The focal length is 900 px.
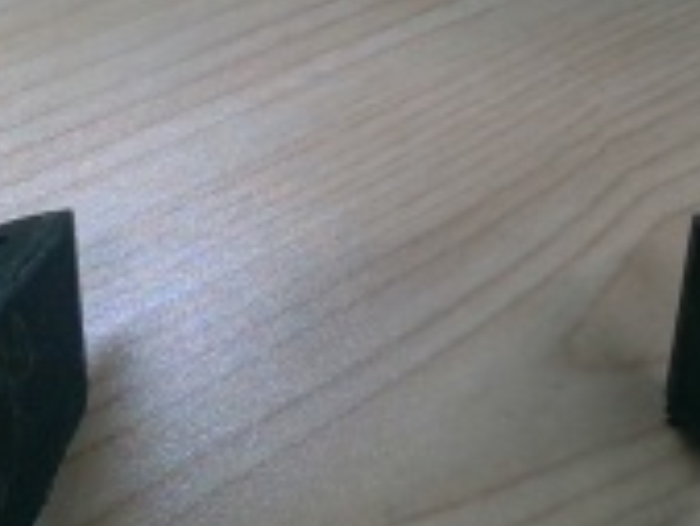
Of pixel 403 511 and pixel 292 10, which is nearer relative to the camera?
pixel 403 511

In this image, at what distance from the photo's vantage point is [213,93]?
124 millimetres

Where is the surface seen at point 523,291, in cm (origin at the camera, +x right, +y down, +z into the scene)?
(2.1, 0.3, 11.4)

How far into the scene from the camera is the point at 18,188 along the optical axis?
0.115 meters

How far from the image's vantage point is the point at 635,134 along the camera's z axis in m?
0.127

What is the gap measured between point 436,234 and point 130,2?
0.190 feet

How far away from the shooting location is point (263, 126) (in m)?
0.123

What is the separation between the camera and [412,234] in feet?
0.383

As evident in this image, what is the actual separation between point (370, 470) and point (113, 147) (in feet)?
0.178

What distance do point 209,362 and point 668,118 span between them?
73mm

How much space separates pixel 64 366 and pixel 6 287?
0.014 meters

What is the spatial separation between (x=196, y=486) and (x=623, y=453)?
0.159 ft

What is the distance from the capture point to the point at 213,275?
0.367 feet

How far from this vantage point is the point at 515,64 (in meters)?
0.131

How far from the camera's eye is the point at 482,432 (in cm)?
10.5

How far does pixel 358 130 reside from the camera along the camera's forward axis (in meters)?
0.123

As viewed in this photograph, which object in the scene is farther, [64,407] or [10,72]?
[10,72]

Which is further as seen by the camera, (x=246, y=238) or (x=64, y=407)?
(x=246, y=238)

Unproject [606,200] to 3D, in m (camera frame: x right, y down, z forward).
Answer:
(0.034, -0.008, 0.121)

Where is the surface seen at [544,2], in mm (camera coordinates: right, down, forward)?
(29, -40, 137)
